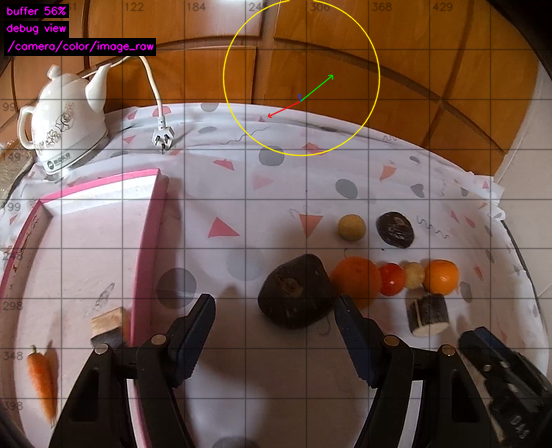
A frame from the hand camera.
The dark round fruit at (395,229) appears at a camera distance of 188 millimeters.
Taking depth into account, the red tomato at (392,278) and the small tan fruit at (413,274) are 28 millimeters apart.
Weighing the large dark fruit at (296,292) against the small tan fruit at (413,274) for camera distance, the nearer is the large dark fruit.
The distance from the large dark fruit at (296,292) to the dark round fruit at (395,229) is 133 millimeters.
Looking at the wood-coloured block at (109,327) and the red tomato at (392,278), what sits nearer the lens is the wood-coloured block.
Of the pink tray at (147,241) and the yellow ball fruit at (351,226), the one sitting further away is the yellow ball fruit.
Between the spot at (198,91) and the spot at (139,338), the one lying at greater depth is the spot at (198,91).
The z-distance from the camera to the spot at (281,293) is 126 millimeters.
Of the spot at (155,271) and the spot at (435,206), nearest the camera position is the spot at (155,271).
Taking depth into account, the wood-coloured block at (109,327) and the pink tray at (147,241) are 65 millimeters apart.
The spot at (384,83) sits 274 millimeters from the camera.
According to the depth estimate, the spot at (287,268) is 134 millimeters from the camera.
